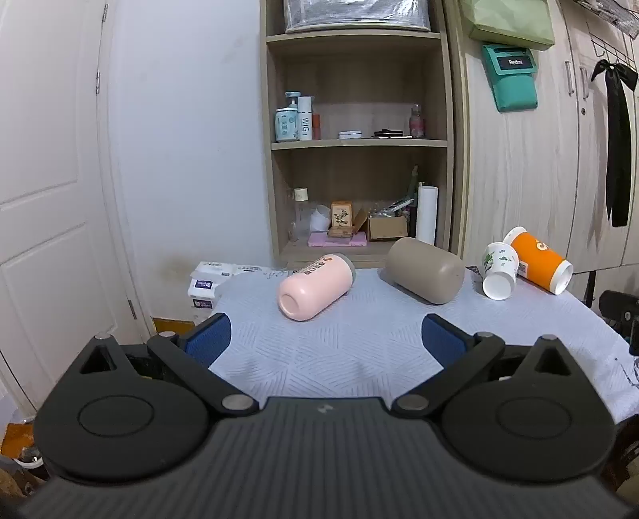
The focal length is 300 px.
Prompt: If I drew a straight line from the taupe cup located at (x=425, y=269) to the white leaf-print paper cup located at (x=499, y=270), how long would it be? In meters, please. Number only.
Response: 0.120

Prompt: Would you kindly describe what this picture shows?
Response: A black two-fingered gripper faces a cloth-covered table holding several containers and paper cups lying on their sides, with a door, shelves and cabinets behind it.

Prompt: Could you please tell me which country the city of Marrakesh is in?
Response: Marrakesh is in Morocco.

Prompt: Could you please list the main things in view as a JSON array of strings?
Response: ["robot gripper", "cloth-covered table", "pink bottle-like container", "taupe rounded container", "white patterned paper cup", "orange paper cup", "shelving unit", "door", "cabinet doors", "hanging teal pouch", "black ribbon"]

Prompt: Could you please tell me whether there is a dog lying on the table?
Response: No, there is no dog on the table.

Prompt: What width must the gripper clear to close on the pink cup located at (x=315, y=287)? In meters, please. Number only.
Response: 0.062

